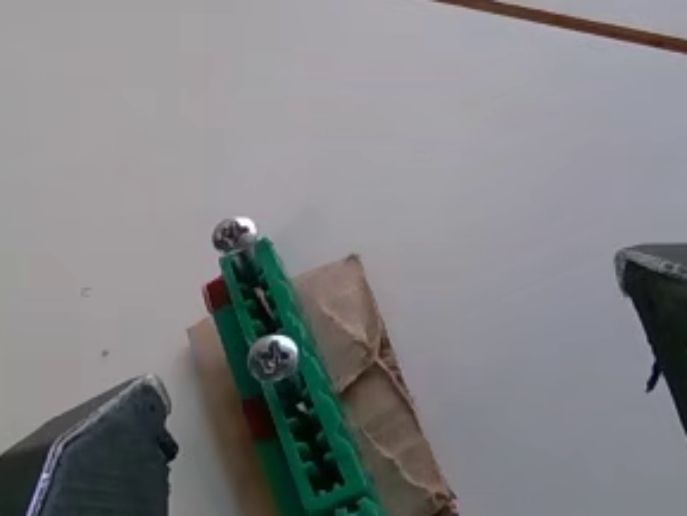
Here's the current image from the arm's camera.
Question: checking depth order, the spot at column 134, row 403 or the spot at column 141, row 350 nearer the camera?
Answer: the spot at column 134, row 403

Question: From the camera's point of view, is the spot at column 265, row 315 more than 4 in away? Answer yes or no.
Answer: yes

Question: The spot at column 426, row 450 is how far from the camera? Use inches.
Answer: 4.9 in

Question: What's the range from the camera to the spot at column 414, row 369? Use inches.
Answer: 5.2 in

Question: How far is the spot at column 407, row 324 from me, looking through this camera? Use inches.
Answer: 5.4 in

